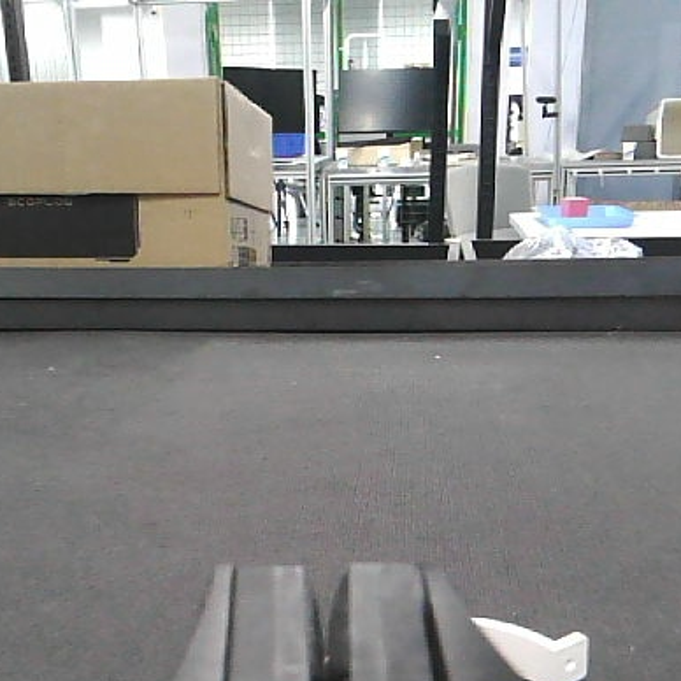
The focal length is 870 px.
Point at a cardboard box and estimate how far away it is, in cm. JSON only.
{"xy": [27, 174], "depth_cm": 103.2}
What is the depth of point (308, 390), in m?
0.798
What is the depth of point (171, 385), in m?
0.829
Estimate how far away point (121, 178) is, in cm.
101.9
